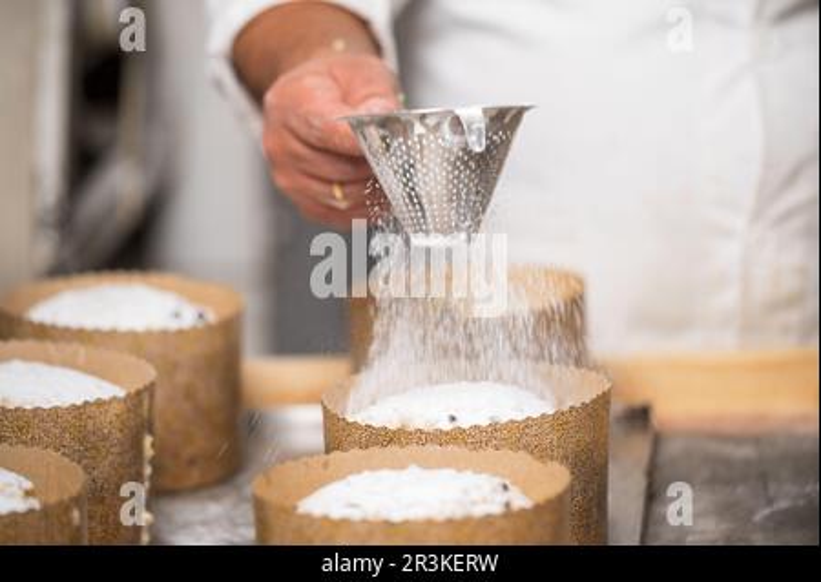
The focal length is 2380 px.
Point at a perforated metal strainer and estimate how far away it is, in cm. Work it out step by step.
Position in the image: (438, 163)
Edges: (374, 172), (506, 154)
Apparent size = sqrt((506 - 374)**2 + (172 - 154)**2) = 133 px
True size ~ 8.6 cm
Distance = focal length * true size / apparent size = 2380 * 8.6 / 133 = 153.9 cm
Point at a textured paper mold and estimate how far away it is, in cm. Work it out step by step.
Position in the image: (422, 531)
Edges: (254, 502), (568, 498)
Apparent size = sqrt((568 - 254)**2 + (502 - 498)**2) = 314 px
True size ~ 17.7 cm
Distance = focal length * true size / apparent size = 2380 * 17.7 / 314 = 134.2 cm
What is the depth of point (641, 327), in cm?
224.0
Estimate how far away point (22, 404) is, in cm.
154.6
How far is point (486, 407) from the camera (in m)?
1.584
